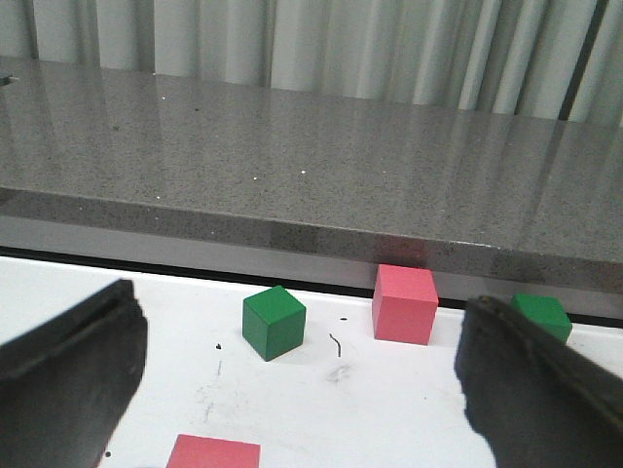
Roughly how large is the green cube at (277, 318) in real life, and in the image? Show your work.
True size ≈ 7.5 cm
Edge pixels: (243, 336), (304, 305)
Size in pixels = √((304 - 243)² + (336 - 305)²) = 68 px
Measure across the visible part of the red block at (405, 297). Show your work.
True size ≈ 8.2 cm
Edge pixels: (400, 341), (409, 268)
Size in pixels = √((409 - 400)² + (341 - 268)²) = 74 px
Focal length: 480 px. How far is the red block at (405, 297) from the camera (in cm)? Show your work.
Depth = focal length · true size / size in pixels = 480 · 8.2 / 74 = 53.2 cm
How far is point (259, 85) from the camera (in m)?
1.169
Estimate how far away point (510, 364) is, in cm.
8.6
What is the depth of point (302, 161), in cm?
72.9
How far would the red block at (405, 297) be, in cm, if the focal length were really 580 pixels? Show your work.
Depth = focal length · true size / size in pixels = 580 · 8.2 / 74 = 64.3 cm
